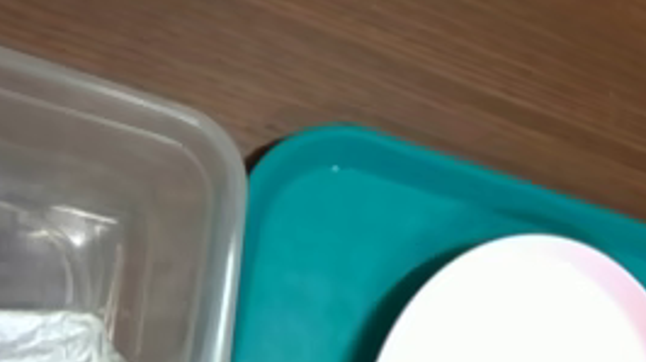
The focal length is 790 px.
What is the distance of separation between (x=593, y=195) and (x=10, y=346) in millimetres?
284

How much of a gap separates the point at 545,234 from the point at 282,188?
4.81 inches

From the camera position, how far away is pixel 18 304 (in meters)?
0.286

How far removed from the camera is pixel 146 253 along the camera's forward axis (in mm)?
295

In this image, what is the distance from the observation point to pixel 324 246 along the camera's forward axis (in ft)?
1.091

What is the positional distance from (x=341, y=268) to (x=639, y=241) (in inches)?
6.47

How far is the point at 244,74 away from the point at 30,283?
11.6 centimetres

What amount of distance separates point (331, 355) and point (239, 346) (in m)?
0.039

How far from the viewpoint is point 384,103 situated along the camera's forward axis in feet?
1.189

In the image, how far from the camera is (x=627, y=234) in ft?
1.262

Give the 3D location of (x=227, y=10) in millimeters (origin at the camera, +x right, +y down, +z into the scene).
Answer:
(-38, -70, 344)

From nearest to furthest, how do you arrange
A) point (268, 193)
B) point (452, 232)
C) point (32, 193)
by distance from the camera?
point (32, 193), point (268, 193), point (452, 232)

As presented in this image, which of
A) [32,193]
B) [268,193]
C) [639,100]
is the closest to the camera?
[32,193]

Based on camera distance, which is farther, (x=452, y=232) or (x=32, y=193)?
(x=452, y=232)

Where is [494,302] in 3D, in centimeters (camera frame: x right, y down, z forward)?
(7.9, 5.6, 35.4)

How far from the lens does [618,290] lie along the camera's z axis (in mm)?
369

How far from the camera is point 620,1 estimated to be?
437 millimetres

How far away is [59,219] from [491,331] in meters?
0.185

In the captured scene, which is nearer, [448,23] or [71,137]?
[71,137]

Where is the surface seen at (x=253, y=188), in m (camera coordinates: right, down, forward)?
(-0.025, 0.003, 0.314)

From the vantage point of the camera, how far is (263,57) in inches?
13.58

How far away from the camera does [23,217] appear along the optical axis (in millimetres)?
292

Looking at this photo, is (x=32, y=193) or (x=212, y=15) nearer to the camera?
(x=32, y=193)
